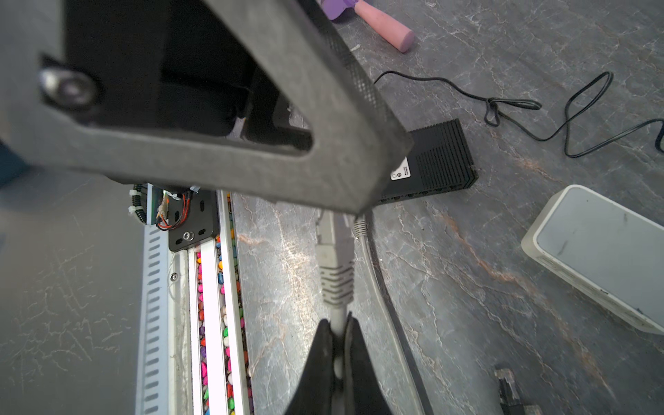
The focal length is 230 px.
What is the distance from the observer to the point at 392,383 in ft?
0.693

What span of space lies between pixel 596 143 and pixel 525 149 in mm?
62

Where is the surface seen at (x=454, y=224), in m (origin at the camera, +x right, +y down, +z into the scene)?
(0.123, 0.024, 0.241)

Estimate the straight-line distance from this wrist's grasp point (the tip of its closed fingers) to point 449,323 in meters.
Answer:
0.171

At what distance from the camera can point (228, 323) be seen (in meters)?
0.270

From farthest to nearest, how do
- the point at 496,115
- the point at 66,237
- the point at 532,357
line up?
the point at 66,237 → the point at 496,115 → the point at 532,357

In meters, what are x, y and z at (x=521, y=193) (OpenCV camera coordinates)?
(0.188, -0.005, 0.235)

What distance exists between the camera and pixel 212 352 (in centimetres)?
26.3

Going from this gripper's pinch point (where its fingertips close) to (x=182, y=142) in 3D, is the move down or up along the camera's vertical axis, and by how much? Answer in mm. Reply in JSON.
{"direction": "up", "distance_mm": 61}

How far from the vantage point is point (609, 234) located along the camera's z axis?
0.190 meters

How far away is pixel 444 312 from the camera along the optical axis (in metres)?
0.219

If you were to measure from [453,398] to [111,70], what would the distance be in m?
0.278

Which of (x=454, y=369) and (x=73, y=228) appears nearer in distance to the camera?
(x=454, y=369)

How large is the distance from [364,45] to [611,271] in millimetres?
361

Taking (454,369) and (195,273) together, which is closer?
(454,369)

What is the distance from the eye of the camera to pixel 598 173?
0.224 meters

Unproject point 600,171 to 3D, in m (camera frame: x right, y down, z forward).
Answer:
(0.256, -0.025, 0.225)

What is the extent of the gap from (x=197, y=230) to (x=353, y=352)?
301mm

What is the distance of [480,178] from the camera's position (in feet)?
0.818

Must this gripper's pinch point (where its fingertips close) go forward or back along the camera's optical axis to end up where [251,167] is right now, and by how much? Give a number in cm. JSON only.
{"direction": "back", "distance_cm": 4.7}

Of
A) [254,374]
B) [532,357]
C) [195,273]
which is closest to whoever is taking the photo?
[532,357]

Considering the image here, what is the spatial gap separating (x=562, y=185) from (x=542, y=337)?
134 millimetres

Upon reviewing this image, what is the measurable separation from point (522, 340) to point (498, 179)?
0.141 m

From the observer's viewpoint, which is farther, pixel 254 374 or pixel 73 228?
pixel 73 228

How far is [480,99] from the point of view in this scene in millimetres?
278

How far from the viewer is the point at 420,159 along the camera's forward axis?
0.245 m

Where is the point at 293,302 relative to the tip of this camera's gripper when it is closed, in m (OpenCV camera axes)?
(-0.046, 0.055, 0.161)
